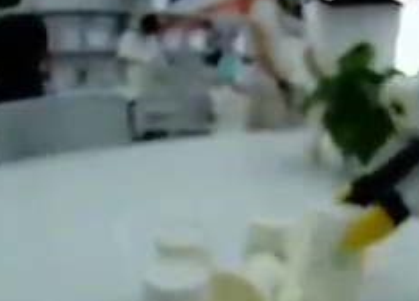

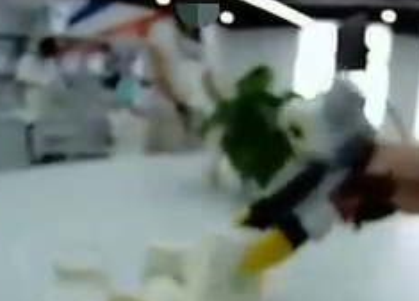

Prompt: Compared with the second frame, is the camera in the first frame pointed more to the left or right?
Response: left

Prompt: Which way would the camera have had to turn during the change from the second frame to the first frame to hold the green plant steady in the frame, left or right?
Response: right

